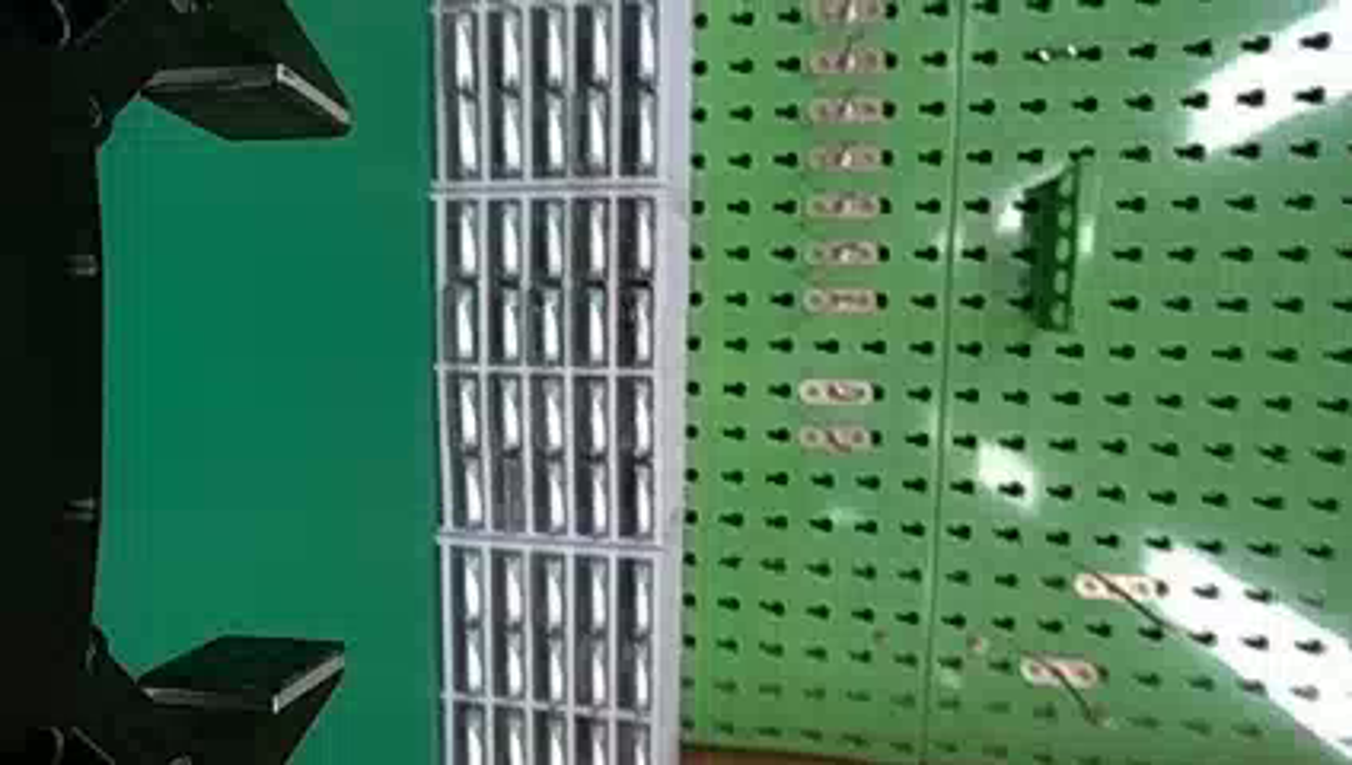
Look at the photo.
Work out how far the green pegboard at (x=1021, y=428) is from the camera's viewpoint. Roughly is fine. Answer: 72 cm.
